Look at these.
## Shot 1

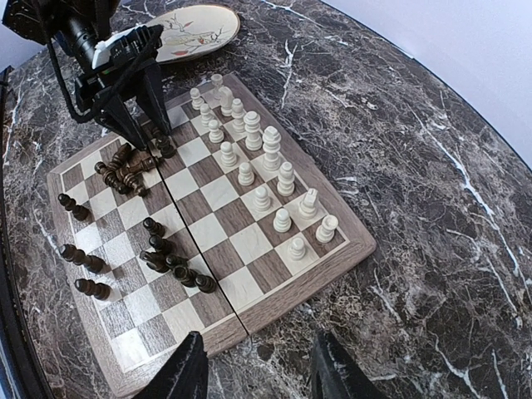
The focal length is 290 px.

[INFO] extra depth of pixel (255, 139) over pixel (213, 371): 6 cm
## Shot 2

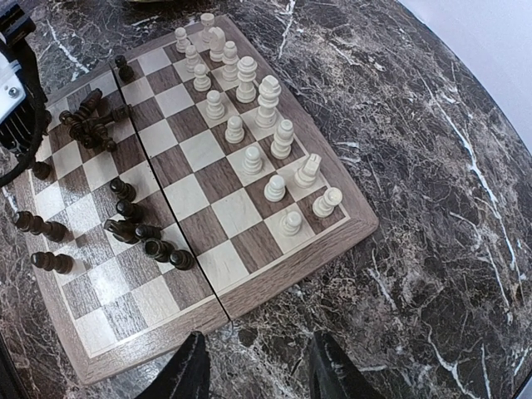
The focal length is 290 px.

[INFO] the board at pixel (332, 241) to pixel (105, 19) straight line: 42 cm
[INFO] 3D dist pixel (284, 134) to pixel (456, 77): 32 cm
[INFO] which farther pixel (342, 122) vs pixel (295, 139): pixel (342, 122)
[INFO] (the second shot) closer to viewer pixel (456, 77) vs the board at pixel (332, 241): the board at pixel (332, 241)
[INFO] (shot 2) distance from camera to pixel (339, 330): 22 cm
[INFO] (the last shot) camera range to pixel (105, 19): 31 cm
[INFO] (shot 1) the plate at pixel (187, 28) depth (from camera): 45 cm
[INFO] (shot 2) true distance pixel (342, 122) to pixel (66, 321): 32 cm
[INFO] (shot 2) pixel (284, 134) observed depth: 20 cm
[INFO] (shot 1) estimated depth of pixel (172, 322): 23 cm
